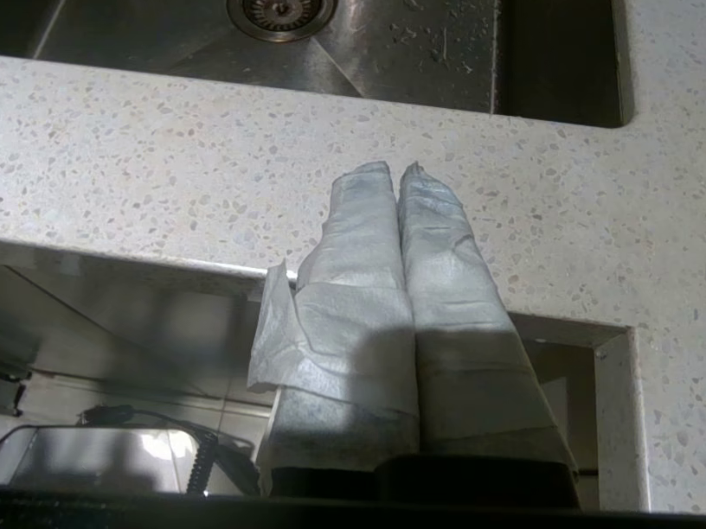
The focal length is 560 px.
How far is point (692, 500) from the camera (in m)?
0.20
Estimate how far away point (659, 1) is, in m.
0.32
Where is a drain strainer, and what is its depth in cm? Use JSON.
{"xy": [280, 3], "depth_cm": 63.7}
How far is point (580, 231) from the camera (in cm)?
25.3
